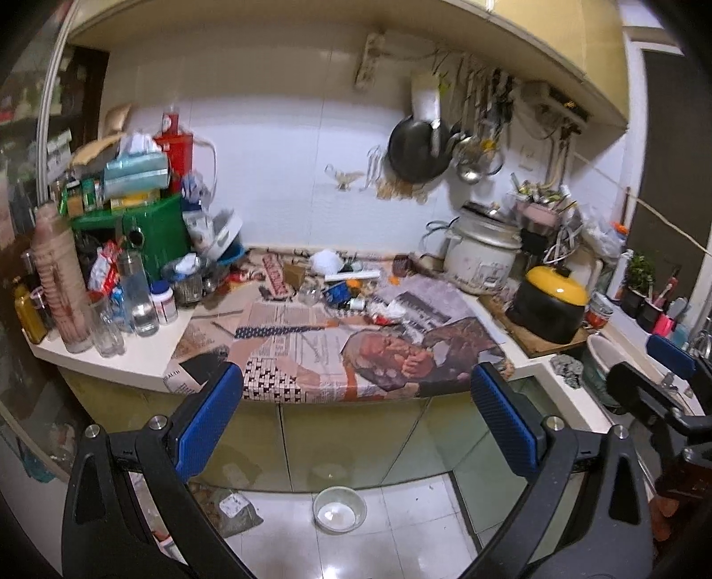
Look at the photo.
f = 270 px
Operator: Which is more close to camera, the black-and-yellow pot at 552,307 or the white rice cooker at 483,262?
Options: the white rice cooker | the black-and-yellow pot
Robot: the black-and-yellow pot
Operator: What is the true 3D distance from the blue wrapper at 338,291 to the black-and-yellow pot at 552,307?
Options: 488.6 centimeters | 119.1 centimeters | 58.8 centimeters | 241.2 centimeters
Robot: 58.8 centimeters
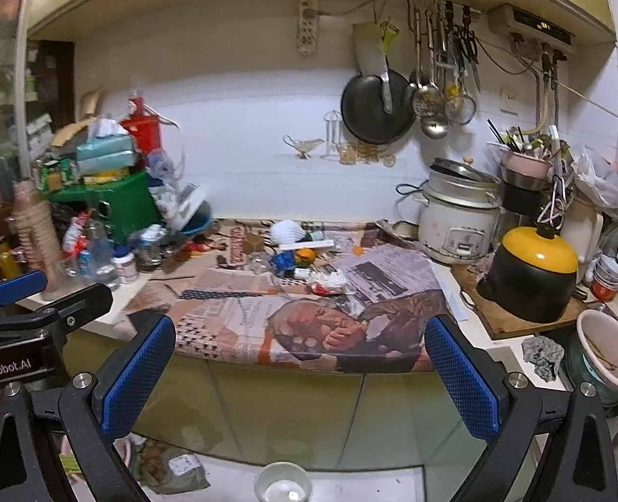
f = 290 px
Operator: Which is more close to camera, the white crumpled wad at 291,231 or the blue wrapper at 282,260?
Options: the blue wrapper | the white crumpled wad
Robot: the blue wrapper
Operator: What is the true 3D distance from the white crumpled wad at 291,231 to the orange scrap at 305,255?
Options: 89.5 centimeters | 23.6 centimeters | 46.0 centimeters | 12.1 centimeters
Robot: 12.1 centimeters
